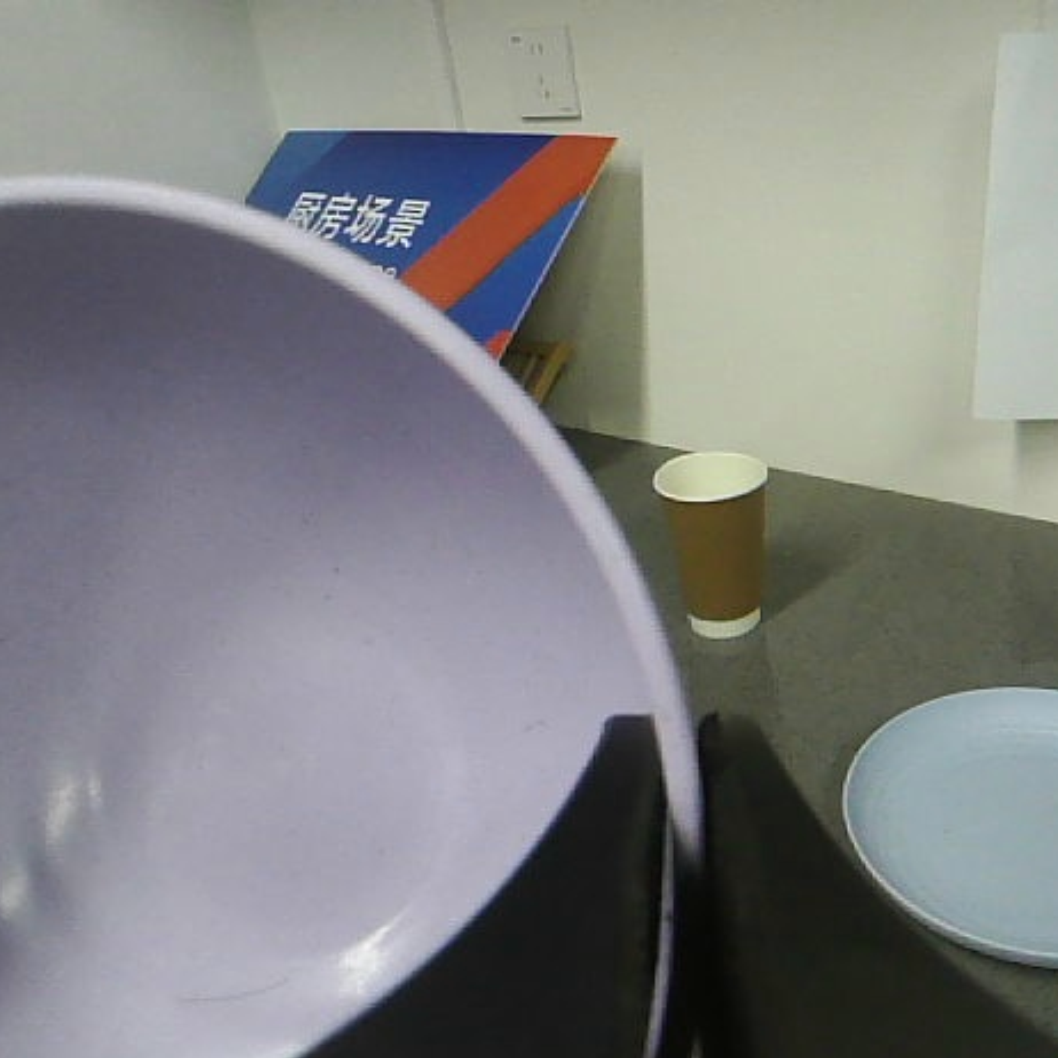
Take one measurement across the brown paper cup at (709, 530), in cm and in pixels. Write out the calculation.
Physical span ~ 14.7 cm
Edges: (709, 452), (709, 637)
Span in pixels = 637 - 452 = 185 px
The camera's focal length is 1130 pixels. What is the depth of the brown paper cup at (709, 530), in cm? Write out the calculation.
Distance = focal length * physical span / span in pixels = 1130 * 14.7 / 185 = 89.8 cm
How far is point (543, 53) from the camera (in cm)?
113.9
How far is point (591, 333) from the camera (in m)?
1.26
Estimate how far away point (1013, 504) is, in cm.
102.9
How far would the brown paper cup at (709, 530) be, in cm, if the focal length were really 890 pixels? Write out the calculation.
Distance = focal length * physical span / span in pixels = 890 * 14.7 / 185 = 70.7 cm
